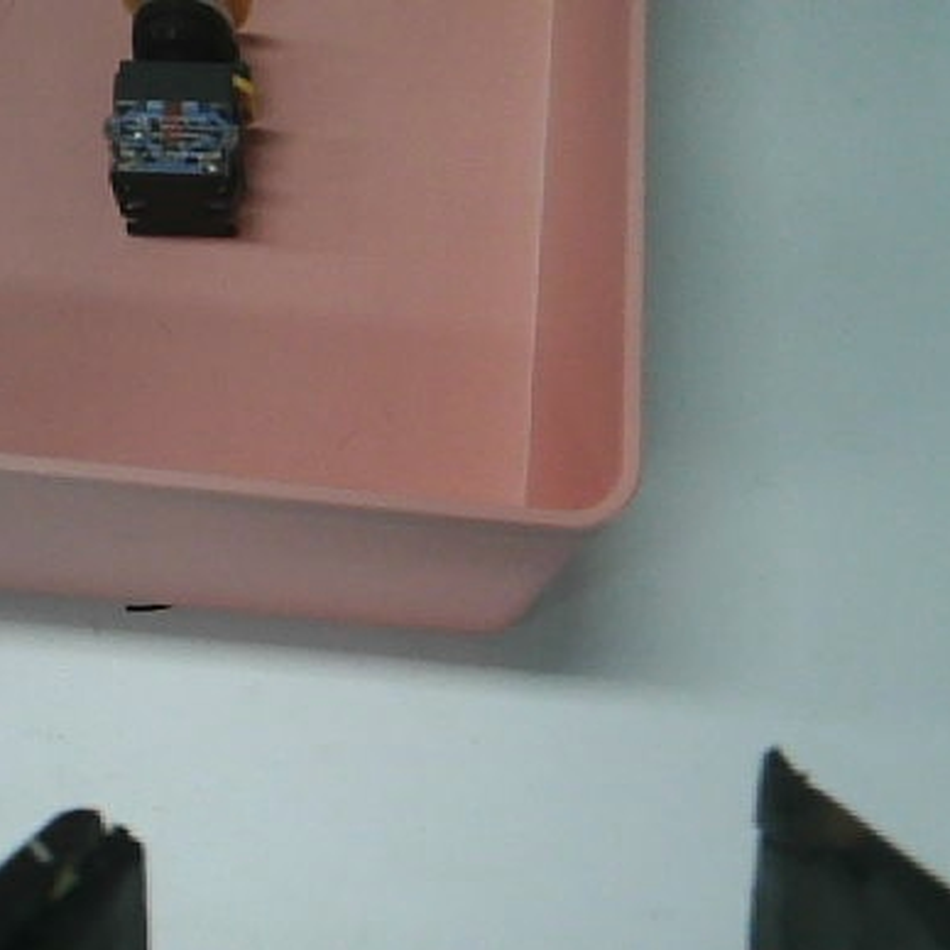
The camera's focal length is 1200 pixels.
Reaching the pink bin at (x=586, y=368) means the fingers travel 3.4cm to the right, 1.5cm up and 17.8cm forward.
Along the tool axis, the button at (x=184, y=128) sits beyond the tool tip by 26.4cm.
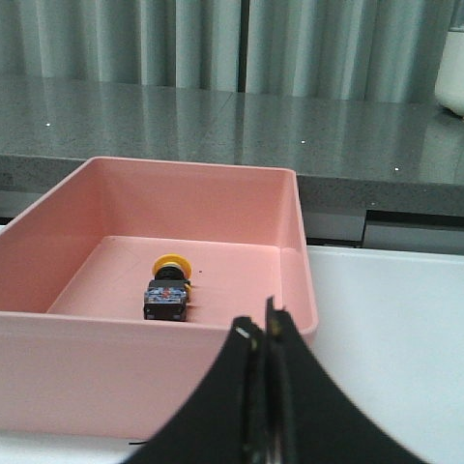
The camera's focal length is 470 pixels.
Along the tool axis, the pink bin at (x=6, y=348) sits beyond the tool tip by 14.3cm.
